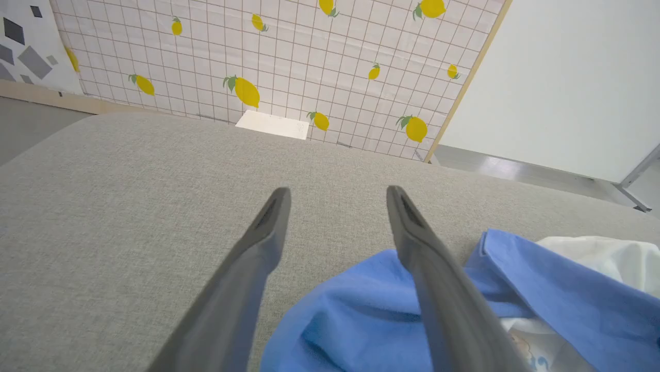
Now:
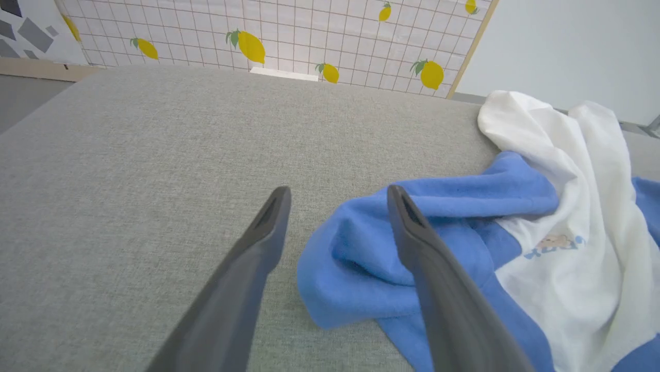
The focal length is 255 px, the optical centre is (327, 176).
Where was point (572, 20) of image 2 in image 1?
[545, 87]
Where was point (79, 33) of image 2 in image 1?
[79, 64]
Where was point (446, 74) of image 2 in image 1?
[429, 129]
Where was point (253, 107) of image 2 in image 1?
[239, 168]
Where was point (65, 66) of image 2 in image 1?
[59, 93]
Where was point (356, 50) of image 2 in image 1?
[346, 102]
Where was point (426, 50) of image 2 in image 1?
[411, 107]
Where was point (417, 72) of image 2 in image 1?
[403, 126]
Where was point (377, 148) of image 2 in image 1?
[355, 219]
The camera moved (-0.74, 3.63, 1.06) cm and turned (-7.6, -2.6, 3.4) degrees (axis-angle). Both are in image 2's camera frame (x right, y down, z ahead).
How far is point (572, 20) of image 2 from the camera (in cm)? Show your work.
Match in image 1: (545, 87)
Lens distortion: too large to triangulate
Estimated depth ≈ 86.9 cm
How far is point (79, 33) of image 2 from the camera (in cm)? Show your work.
Match in image 1: (79, 64)
Lens distortion: too large to triangulate
Estimated depth ≈ 78.9 cm
